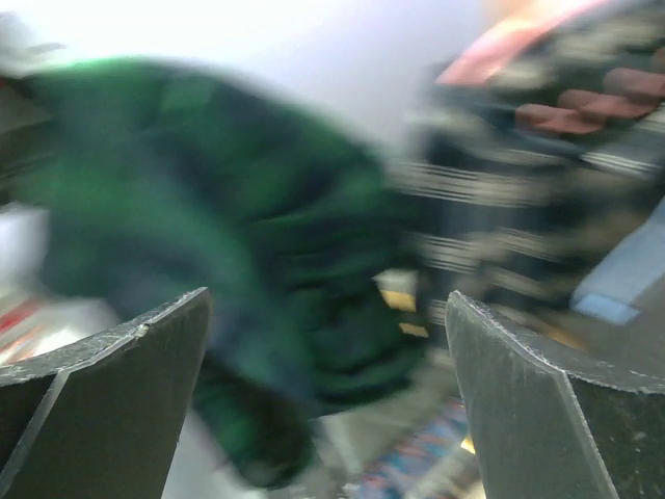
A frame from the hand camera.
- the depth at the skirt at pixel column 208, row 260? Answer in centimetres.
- approximately 32.6 centimetres
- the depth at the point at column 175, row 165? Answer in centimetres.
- approximately 30.6 centimetres
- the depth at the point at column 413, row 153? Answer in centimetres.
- approximately 43.7 centimetres
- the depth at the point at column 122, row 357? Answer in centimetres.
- approximately 9.0 centimetres
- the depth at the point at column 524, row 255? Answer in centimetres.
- approximately 53.2 centimetres
